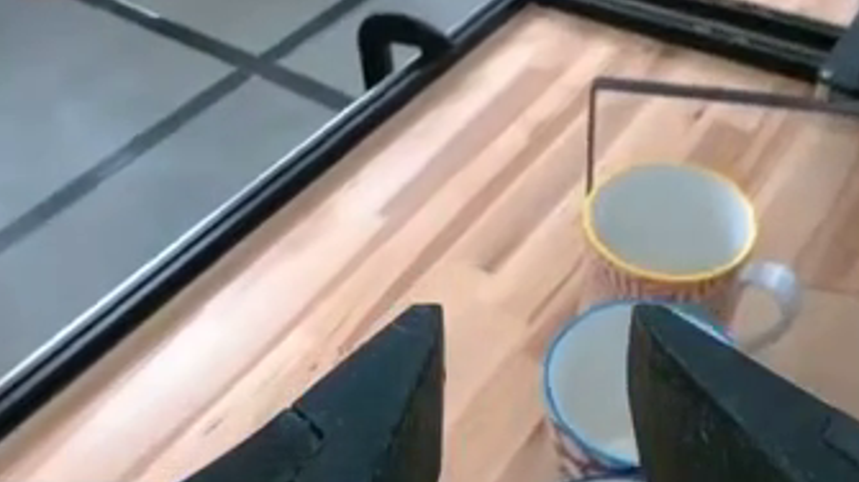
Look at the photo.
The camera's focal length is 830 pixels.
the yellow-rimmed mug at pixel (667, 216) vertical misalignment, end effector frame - 10 centimeters down.
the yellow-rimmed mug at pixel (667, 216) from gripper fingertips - 32 centimeters.
